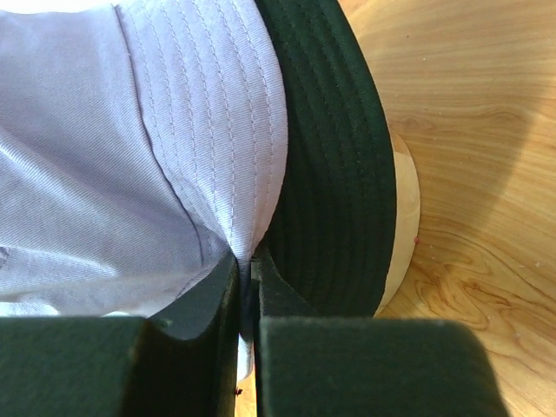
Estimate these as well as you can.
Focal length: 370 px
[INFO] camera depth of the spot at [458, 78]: 21 centimeters
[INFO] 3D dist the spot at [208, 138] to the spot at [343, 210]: 6 centimeters
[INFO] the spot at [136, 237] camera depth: 13 centimeters
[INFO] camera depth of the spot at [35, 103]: 12 centimeters
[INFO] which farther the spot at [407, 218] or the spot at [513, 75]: The spot at [407, 218]
